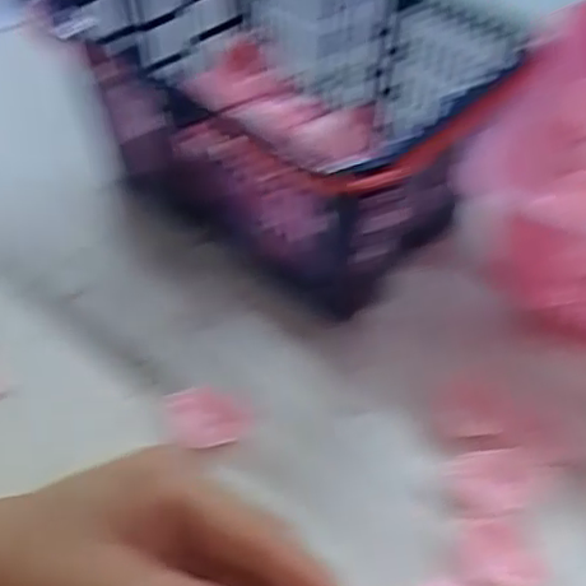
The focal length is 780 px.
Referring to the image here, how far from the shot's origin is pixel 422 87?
0.460 metres

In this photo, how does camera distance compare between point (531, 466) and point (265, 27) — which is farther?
point (265, 27)

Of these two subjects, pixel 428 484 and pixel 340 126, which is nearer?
pixel 428 484

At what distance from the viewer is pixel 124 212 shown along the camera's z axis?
1.532ft

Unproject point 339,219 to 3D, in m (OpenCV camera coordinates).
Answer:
(0.022, -0.034, 0.365)

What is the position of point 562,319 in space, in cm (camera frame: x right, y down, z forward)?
(13.9, 1.4, 39.9)

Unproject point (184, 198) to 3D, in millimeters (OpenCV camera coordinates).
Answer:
(-63, -55, 457)

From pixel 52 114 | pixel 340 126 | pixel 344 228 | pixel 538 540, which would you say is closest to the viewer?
pixel 538 540

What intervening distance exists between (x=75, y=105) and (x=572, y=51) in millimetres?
313

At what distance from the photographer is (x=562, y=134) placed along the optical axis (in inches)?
18.75

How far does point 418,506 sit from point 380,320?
11.0cm

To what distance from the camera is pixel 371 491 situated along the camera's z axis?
13.71 inches

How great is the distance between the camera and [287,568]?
0.770 feet

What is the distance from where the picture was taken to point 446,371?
0.378m

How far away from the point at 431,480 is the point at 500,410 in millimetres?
48

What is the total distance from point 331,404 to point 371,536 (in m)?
0.067

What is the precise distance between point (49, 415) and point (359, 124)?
24.7 centimetres

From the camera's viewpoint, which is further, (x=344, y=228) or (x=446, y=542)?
(x=344, y=228)

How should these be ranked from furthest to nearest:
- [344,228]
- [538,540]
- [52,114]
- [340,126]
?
1. [52,114]
2. [340,126]
3. [344,228]
4. [538,540]

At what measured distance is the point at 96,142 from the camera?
0.488 metres

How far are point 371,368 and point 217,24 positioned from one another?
26.8cm

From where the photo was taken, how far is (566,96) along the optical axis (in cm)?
47.2

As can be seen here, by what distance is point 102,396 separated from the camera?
1.341ft
